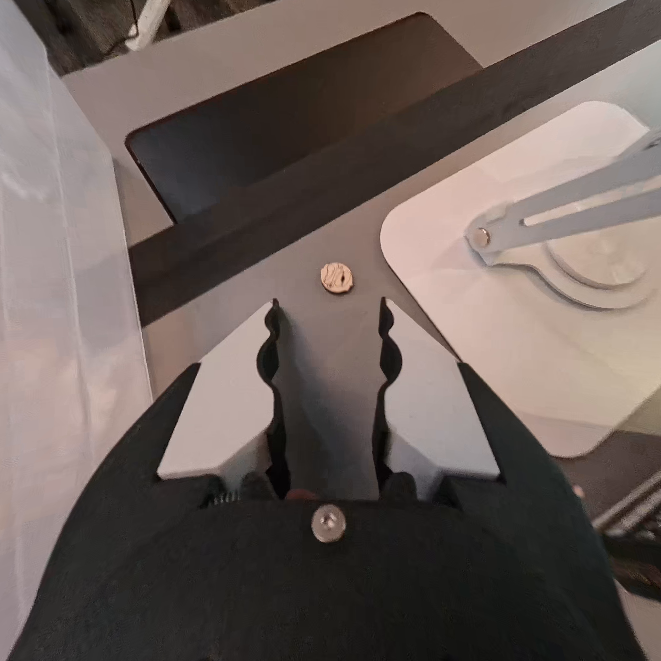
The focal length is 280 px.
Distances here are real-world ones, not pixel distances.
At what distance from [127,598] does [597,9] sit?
455 mm

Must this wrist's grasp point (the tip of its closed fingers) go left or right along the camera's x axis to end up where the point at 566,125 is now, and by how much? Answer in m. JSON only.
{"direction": "right", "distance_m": 0.168}

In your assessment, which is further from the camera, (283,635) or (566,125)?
(566,125)

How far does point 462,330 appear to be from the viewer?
0.156 m

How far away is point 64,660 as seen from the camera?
0.036 meters

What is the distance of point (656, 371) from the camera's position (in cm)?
15.7

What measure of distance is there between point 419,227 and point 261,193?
0.101 meters

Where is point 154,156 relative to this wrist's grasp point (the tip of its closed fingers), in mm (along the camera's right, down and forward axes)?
(-111, -94, 23)

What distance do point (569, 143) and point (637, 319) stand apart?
5.04 inches

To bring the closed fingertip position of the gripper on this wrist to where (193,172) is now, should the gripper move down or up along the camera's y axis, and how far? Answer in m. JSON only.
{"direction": "up", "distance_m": 0.083}

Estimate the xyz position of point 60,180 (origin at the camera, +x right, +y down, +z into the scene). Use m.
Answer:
(-0.106, -0.058, 0.108)

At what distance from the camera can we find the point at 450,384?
8.3 centimetres

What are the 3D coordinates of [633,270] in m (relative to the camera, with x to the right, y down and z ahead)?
(0.177, -0.035, 0.162)

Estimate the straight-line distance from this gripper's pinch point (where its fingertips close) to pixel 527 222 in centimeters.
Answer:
13.0

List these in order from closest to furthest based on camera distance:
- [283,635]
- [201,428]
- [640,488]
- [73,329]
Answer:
[283,635] < [201,428] < [73,329] < [640,488]

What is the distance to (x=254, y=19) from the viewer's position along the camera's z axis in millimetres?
209

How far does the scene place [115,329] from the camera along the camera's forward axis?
123 millimetres

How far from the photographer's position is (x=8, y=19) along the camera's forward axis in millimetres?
102

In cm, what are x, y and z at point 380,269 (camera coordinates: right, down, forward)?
(3.0, -3.7, 16.6)

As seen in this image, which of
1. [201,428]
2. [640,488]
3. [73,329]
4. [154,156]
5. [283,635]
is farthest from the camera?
[154,156]

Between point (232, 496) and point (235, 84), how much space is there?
250mm

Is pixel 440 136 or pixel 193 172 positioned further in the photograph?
pixel 440 136

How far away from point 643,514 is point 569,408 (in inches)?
1.89

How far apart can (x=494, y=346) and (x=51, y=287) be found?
0.193 meters

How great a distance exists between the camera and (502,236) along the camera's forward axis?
0.453 feet

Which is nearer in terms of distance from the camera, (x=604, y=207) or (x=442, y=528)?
(x=442, y=528)

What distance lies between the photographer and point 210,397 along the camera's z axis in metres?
0.079
